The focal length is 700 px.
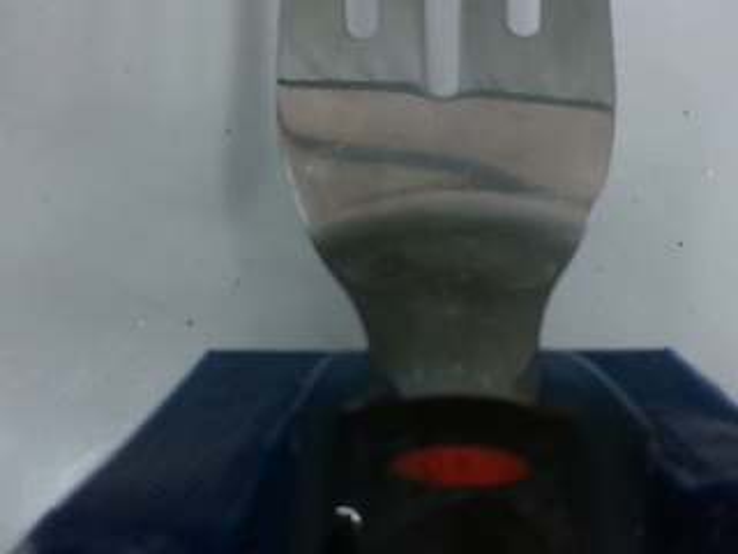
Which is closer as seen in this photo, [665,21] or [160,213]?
[160,213]

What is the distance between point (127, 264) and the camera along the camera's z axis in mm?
128

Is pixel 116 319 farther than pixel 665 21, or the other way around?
pixel 665 21

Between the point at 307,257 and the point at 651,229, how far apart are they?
0.066m

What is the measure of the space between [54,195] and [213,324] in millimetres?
39

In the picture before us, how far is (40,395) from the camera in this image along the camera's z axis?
0.120 metres

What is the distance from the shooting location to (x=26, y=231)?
12.9 centimetres

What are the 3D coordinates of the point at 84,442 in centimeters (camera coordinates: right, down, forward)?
(-4.9, 2.8, 11.8)

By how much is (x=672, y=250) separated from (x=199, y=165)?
9.1cm

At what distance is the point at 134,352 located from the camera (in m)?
0.123

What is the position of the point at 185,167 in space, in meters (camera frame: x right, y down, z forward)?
(-0.037, -0.021, 0.134)

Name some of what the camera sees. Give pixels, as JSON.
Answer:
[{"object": "metal spatula", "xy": [450, 162]}, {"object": "dark blue handle", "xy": [254, 439]}]

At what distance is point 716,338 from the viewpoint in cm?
13.0

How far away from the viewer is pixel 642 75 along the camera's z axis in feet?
0.482

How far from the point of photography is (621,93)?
0.477 ft

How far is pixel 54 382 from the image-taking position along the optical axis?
4.75 inches
